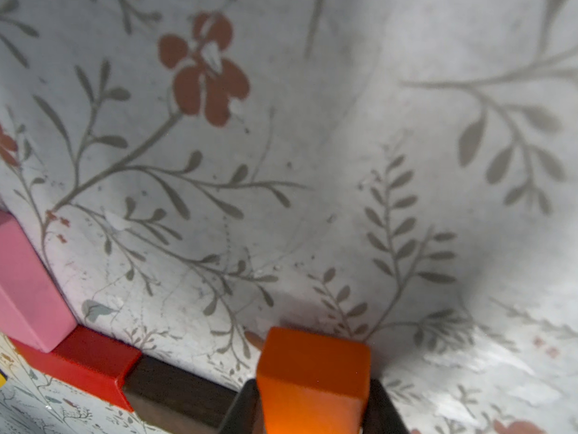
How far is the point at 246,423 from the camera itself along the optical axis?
3.00 inches

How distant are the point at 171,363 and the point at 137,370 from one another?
1.4cm

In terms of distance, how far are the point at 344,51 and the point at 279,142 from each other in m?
0.02

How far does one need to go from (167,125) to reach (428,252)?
6.2 centimetres

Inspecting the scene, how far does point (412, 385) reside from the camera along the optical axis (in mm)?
92

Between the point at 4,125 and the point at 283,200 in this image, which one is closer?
the point at 283,200

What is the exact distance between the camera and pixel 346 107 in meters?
0.05

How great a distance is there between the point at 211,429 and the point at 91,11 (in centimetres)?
13.4

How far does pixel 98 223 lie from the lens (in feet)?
0.34

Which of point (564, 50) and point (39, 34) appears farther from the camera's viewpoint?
point (39, 34)

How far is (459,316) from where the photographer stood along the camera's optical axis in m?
0.07

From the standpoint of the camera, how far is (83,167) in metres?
0.09

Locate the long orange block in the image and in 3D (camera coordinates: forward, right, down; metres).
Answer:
(312,372), at (0.084, 0.006, 0.038)

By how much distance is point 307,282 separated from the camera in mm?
84

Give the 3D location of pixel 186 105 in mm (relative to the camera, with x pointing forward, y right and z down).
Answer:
(67, -21, -21)

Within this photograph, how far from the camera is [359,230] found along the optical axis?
68mm

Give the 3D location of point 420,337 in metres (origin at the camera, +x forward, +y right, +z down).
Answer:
(0.079, 0.034, 0.029)

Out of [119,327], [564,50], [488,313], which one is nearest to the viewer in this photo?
[564,50]
